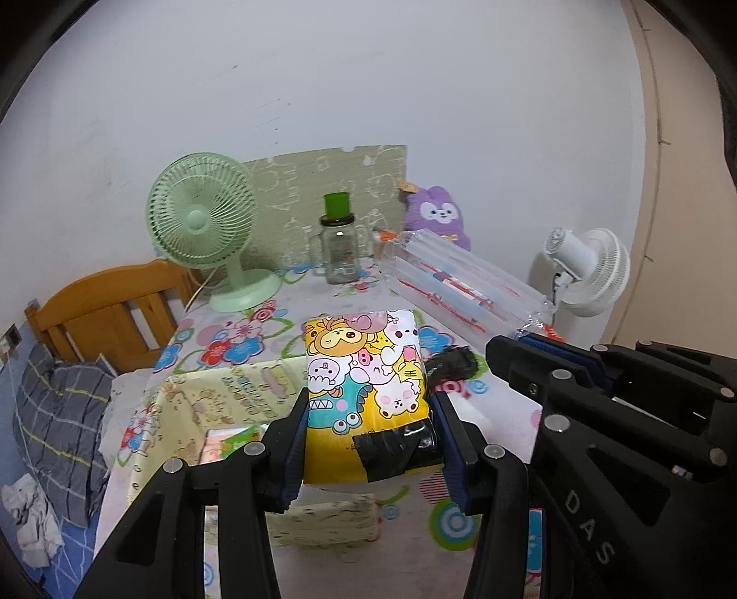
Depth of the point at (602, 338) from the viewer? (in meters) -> That's 1.090 m.
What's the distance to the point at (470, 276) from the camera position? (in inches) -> The depth is 5.6 in.
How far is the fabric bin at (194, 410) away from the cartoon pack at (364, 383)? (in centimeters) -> Somewhere around 26.5 cm.
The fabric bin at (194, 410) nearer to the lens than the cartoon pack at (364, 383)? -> No
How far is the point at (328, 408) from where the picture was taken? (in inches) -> It's 3.9 in away.
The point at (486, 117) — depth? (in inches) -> Roughly 21.9 in from the viewpoint.
